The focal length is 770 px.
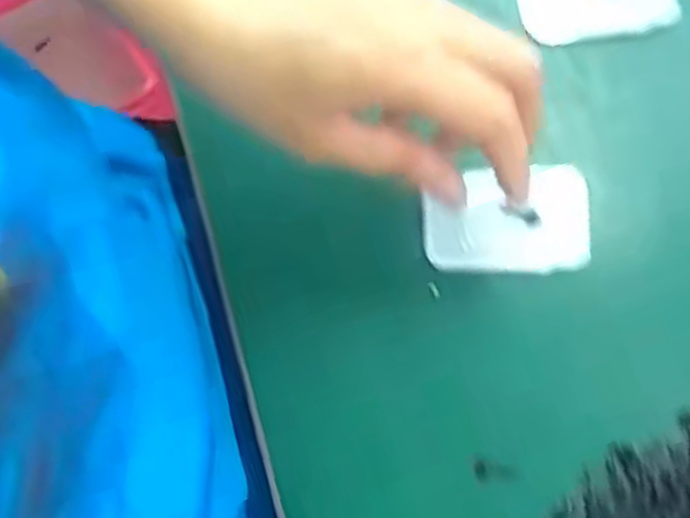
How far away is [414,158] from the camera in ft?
0.872

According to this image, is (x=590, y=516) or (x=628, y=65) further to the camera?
(x=628, y=65)

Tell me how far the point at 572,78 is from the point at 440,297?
0.117 metres

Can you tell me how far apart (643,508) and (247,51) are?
22.8 centimetres

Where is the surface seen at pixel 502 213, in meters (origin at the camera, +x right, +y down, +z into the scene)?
(0.069, -0.020, 0.334)

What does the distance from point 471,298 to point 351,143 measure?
10.5 centimetres

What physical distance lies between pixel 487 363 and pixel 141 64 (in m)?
0.724

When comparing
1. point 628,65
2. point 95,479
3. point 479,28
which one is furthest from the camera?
point 628,65

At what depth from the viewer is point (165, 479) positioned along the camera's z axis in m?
0.316

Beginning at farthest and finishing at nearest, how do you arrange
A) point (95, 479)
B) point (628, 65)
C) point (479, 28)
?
point (628, 65)
point (95, 479)
point (479, 28)

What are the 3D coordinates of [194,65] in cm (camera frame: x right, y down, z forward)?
(-4.7, -6.1, 25.2)

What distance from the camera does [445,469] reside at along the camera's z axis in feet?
1.259

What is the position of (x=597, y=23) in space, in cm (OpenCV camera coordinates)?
(11.7, -10.9, 35.1)

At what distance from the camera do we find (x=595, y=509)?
0.303 m

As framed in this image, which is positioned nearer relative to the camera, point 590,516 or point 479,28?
point 479,28

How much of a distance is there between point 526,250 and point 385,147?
0.097 meters

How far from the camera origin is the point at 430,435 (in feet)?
1.228

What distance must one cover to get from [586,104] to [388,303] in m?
0.127

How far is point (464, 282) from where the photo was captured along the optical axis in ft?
1.084

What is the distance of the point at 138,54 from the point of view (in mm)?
935

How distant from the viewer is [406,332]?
343mm

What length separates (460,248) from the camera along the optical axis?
0.331 m
